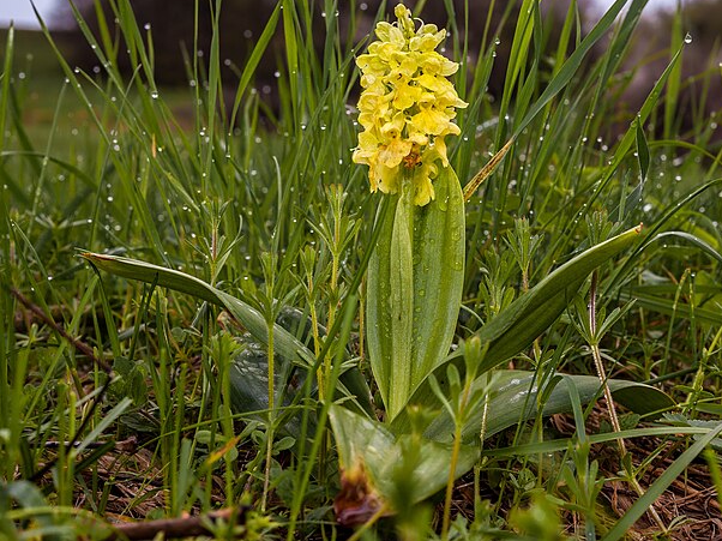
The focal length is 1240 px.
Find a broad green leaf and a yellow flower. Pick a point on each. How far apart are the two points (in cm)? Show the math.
Broad green leaf: pixel (541, 402), depth ≈ 49.3 cm
Yellow flower: pixel (405, 106), depth ≈ 49.1 cm
Gap in the image plane ≈ 12.9 cm
Depth gap = 49.3 - 49.1 = 0.2 cm
Total distance = sqrt(gap in the image plane^2 + depth gap^2) = sqrt(12.9^2 + 0.2^2) = 12.9 cm
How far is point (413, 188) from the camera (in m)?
0.517
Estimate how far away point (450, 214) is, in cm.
52.5
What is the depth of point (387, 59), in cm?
48.7
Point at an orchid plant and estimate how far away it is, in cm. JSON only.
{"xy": [415, 302], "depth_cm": 52.4}
